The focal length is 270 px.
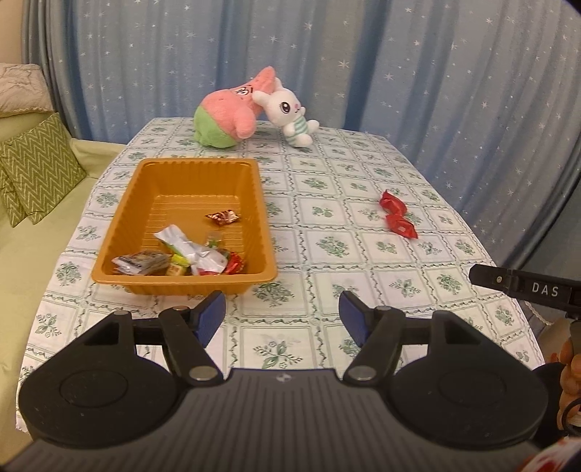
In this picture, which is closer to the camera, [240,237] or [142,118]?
[240,237]

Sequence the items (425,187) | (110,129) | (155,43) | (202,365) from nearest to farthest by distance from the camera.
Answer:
(202,365), (425,187), (155,43), (110,129)

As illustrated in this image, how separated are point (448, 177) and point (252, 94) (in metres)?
0.838

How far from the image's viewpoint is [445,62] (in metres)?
0.700

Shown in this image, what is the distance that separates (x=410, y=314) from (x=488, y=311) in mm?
177

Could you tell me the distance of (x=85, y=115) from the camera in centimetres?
101.1

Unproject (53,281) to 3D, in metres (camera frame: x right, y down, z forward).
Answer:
(-0.336, 0.076, 0.285)

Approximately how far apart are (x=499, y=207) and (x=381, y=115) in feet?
2.555

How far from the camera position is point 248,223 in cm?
40.7

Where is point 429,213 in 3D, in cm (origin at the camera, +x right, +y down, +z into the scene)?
(33.2, -3.7, 54.8)

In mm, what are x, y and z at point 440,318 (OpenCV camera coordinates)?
(57, 32, 82)

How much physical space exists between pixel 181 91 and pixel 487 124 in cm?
117.4

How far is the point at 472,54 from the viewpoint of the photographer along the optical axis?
0.625m

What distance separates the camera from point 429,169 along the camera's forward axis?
3.181 feet

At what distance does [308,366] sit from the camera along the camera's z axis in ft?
0.914

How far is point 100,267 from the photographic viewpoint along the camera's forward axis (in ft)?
0.838

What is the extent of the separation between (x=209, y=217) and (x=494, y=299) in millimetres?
532

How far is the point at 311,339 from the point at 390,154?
65.0cm

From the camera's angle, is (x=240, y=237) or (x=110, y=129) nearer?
(x=240, y=237)

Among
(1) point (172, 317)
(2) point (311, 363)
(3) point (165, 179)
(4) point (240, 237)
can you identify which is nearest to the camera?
(1) point (172, 317)

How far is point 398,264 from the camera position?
16.44 inches

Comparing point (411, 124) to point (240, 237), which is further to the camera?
point (411, 124)

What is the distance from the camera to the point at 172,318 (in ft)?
0.290
